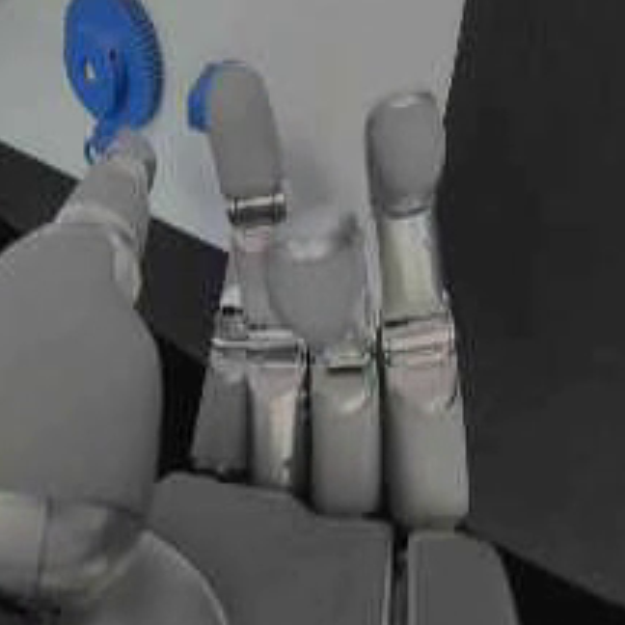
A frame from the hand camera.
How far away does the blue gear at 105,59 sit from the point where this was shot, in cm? Roughly 14.6 centimeters.
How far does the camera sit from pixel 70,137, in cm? Roughly 21.5 centimeters.
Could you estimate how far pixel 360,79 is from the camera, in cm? Roughly 13.3 centimeters.
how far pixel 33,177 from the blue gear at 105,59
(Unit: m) Roughly 0.181 meters.
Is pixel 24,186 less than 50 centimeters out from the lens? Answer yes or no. Yes.
